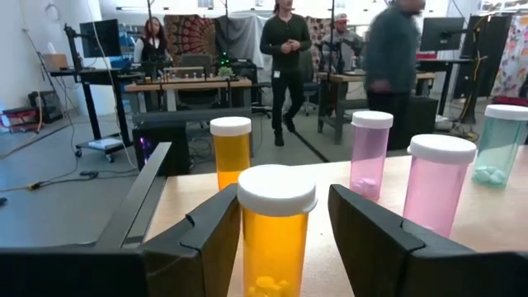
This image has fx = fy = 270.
Suppose a caption reads 'the pink bottle @ (442, 153) appears on the right side of the orange medicine bottle @ (277, 200)'. Is the caption correct?
=> yes
If someone behind the camera can't find the orange medicine bottle @ (277, 200), should I say check to the left or right of the pink bottle @ (442, 153)?
=> left
With fake shallow focus locked on the nearest part of the scene, which of the pink bottle @ (442, 153) or the orange medicine bottle @ (277, 200) would look crisper?
=> the orange medicine bottle
If you index the photo as a matrix with rows counted from the top, does the orange medicine bottle @ (277, 200) sit in a later row than the pink bottle @ (442, 153)?
=> yes
